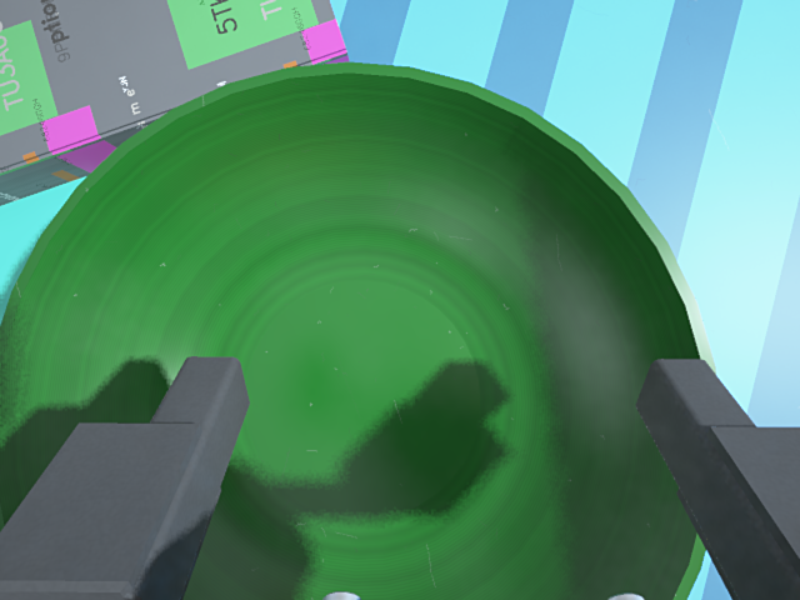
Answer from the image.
TCP lateral offset to the bowl located at (373, 340): Left: 2 cm.
pixel (56, 100) left/right of gripper: Left.
pixel (570, 456) side-to-side offset from the fingertips: Right: 4 cm.
pixel (145, 63) distance from fingertips: 14 cm.
distance from camera to the bowl located at (373, 340): 17 cm.
